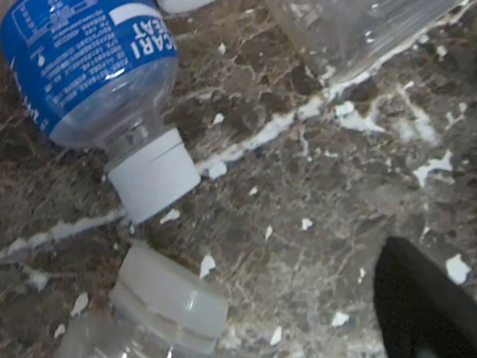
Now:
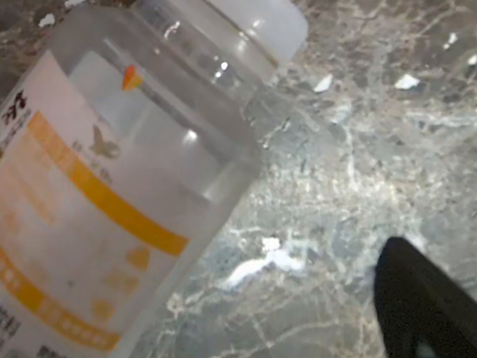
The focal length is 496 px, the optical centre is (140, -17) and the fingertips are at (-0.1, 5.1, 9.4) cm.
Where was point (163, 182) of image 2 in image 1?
out of view
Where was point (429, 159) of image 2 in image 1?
out of view
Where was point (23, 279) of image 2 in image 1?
out of view
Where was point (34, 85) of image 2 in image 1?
out of view
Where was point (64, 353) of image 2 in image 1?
out of view
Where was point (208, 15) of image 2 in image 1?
[152, 314]
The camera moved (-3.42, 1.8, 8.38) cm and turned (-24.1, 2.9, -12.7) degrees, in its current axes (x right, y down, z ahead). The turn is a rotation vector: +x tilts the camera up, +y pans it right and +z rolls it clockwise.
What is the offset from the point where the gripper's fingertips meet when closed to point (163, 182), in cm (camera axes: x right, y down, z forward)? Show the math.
Match in image 1: out of view, so can't triangulate
Depth by eye ≈ 9.5 cm
Right of the camera ≈ 0.4 cm
Down from the camera ≈ 3.6 cm
Offset = (right, down, depth) − fingertips = (0.4, 3.6, 9.5) − (-0.1, 5.1, 9.4) = (0.5, -1.5, 0.1) cm
Is that point where the fingertips would close? maybe
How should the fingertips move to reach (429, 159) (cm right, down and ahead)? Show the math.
Match in image 1: out of view, so can't triangulate
Depth by eye ≈ 15.6 cm
Right of the camera ≈ 9.1 cm
Down from the camera ≈ 5.2 cm
Offset = (right, down, depth) − fingertips = (9.1, 5.2, 15.6) − (-0.1, 5.1, 9.4) = (9.2, 0.1, 6.2) cm
Is that point where the fingertips would close? no
